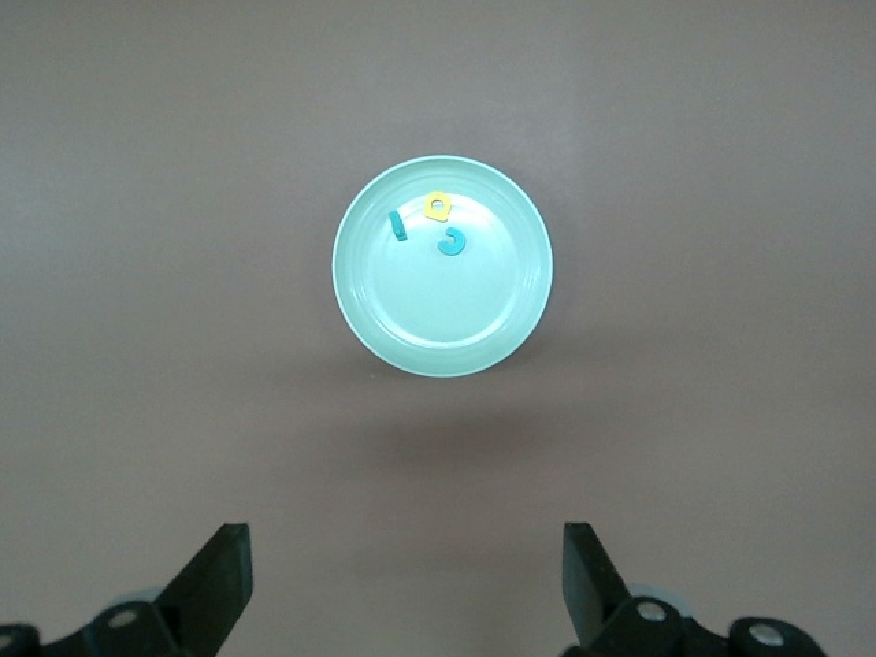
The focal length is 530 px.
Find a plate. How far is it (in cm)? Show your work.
Position in the image: (442, 260)
Edges: (333, 266), (552, 266)
Apparent size = 552 − 333 = 219 px
True size ≈ 19.6 cm
Depth = focal length × true size ÷ apparent size = 530 × 19.6 ÷ 219 = 47.4 cm
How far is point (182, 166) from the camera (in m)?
0.493
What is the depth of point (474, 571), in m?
0.552
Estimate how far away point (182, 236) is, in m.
0.504
